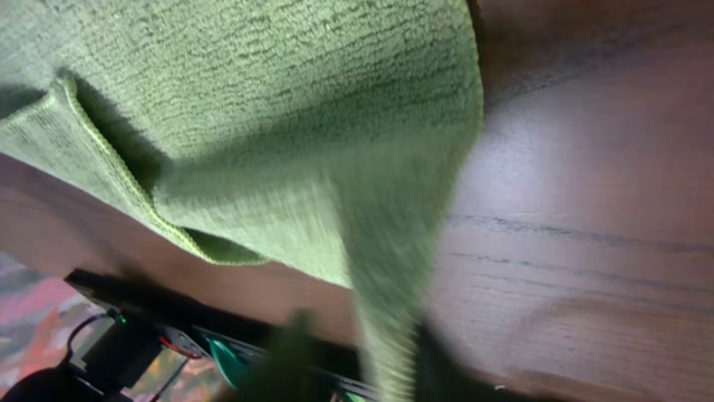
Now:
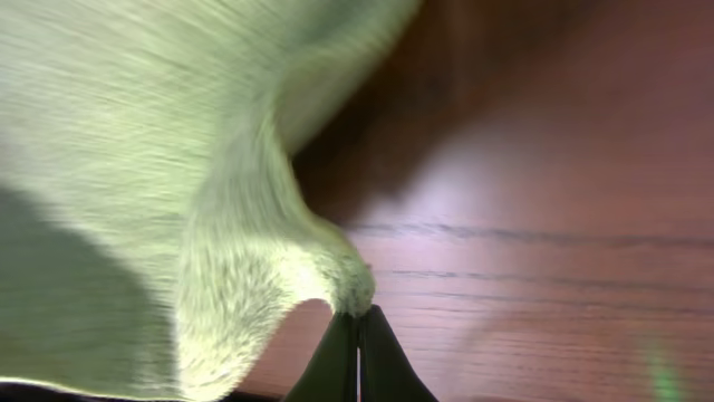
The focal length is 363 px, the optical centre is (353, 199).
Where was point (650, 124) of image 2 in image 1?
[698, 148]
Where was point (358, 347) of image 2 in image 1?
on the gripper
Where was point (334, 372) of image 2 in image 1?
on the gripper
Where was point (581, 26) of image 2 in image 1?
[627, 64]
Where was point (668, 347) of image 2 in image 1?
out of view
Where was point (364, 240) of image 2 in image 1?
hidden
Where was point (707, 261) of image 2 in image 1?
out of view
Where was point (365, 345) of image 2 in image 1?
on the gripper
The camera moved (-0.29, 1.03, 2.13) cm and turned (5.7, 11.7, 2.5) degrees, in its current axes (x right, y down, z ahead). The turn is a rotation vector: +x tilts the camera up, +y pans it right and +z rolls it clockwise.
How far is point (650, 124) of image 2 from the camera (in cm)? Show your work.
In image 1: (698, 148)
Lens distortion: small
With the camera's turn undone = (698, 148) rotated by (-5.7, -11.7, -2.5) degrees = (575, 178)
Shift in x = 575 − 650 = -75 px
Pixels from centre = 575 − 353 = 222 px
Depth = (focal length × move right − pixels from centre × move ahead) / shift = (363 × (-0.29) − 222 × 2.13) / (-75) = (-105.27 − 472.86) / (-75) = -578.13 / (-75) = 7.7 cm
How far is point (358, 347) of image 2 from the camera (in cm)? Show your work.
In image 1: it moves with the camera, so can't triangulate
Estimated depth ≈ 7.8 cm
